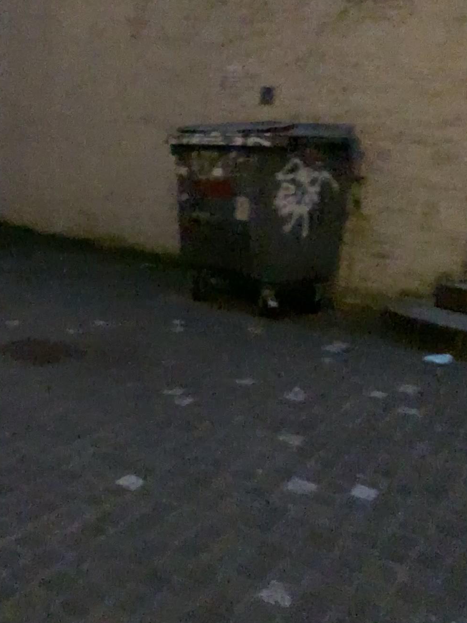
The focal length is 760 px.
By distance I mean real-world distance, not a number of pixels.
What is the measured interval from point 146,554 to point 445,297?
2958mm

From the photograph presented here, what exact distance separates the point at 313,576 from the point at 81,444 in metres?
1.25

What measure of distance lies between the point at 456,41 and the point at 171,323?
253 cm

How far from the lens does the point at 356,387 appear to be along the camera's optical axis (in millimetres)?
3937

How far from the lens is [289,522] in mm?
2677

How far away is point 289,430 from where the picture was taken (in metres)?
3.43

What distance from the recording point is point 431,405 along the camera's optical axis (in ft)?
12.2

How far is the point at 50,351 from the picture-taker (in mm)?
4327

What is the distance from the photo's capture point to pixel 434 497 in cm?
287

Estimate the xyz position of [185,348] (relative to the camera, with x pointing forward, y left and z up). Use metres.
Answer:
(4.49, 0.28, -0.21)

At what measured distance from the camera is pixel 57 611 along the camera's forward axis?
7.15ft

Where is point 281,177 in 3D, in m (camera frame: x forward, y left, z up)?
(4.90, -0.31, 0.87)

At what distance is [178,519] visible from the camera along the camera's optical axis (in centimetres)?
268

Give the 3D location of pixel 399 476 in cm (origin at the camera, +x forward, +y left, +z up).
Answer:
(302, -64, -64)

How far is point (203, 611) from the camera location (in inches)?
87.0
